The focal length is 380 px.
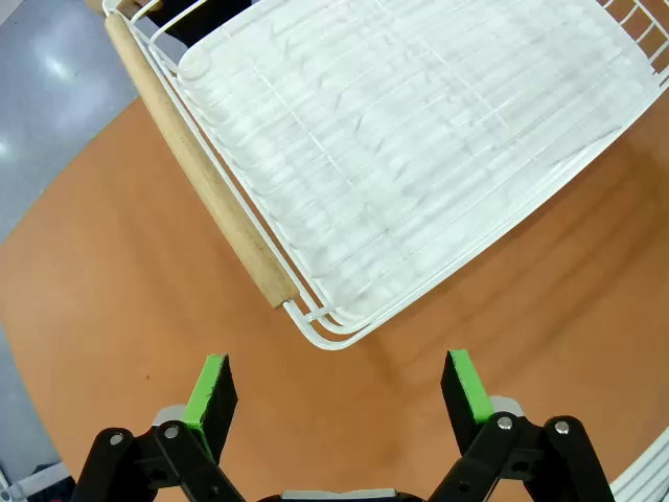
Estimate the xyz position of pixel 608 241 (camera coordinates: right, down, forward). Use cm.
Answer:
(24.1, -1.4, 27.2)

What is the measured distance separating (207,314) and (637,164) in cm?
42.4

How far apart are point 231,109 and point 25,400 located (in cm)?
136.5

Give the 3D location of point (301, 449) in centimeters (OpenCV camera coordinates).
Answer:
(-2.7, 15.9, 28.6)

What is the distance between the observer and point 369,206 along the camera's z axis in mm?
295

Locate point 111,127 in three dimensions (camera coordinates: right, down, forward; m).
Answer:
(-0.242, -0.141, 0.347)

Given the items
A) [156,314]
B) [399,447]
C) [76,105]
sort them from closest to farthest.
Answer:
[399,447] → [156,314] → [76,105]

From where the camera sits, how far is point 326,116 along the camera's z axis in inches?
12.13

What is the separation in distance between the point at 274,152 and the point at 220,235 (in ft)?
0.280

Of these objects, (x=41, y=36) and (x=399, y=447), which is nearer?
(x=399, y=447)

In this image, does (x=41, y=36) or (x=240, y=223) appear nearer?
(x=240, y=223)

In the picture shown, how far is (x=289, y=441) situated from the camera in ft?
0.945

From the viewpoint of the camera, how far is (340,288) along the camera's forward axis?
29.0cm

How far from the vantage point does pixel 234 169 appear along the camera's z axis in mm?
306

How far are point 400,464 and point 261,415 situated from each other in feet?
0.400

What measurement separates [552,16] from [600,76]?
0.270 feet

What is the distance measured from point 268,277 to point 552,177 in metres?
0.250

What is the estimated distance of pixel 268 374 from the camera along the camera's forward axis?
29.8 cm

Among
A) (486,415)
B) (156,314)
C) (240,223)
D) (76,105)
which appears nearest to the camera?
(486,415)

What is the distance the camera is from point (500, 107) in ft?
0.953

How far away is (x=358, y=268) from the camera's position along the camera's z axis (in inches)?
11.45

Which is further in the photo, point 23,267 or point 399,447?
point 23,267

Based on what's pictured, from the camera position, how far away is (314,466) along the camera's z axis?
0.927ft
